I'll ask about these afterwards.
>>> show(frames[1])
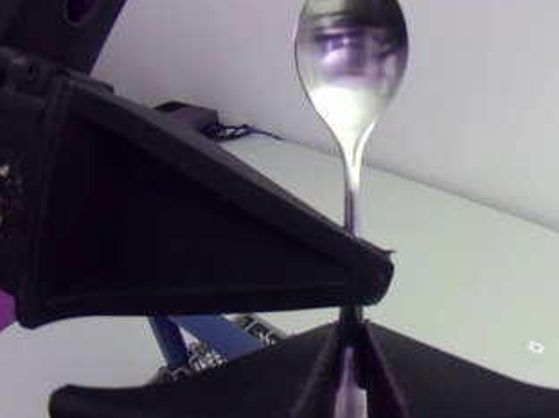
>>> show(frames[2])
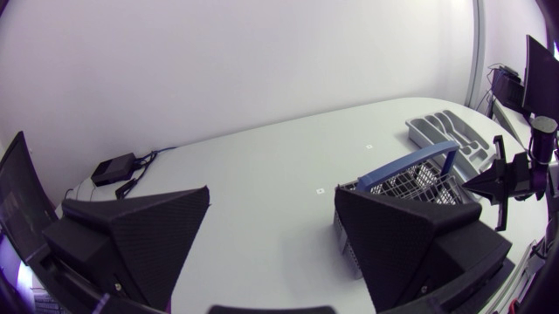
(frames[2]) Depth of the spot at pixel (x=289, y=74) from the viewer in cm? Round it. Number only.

69

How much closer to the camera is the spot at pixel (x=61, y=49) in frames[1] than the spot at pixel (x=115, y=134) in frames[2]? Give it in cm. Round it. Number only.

57

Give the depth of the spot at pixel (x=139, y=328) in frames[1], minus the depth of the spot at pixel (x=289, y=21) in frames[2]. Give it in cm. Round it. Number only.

-8

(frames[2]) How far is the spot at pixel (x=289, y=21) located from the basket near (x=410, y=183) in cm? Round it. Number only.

59

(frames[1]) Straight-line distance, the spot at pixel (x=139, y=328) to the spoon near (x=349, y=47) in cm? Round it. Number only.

48

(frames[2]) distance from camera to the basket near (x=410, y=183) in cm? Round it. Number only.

29

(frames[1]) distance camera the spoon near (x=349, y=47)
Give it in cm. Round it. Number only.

9

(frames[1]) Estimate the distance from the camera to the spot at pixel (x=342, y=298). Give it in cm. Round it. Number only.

9

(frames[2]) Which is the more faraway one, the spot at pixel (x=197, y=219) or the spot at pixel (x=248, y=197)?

spot at pixel (x=248, y=197)

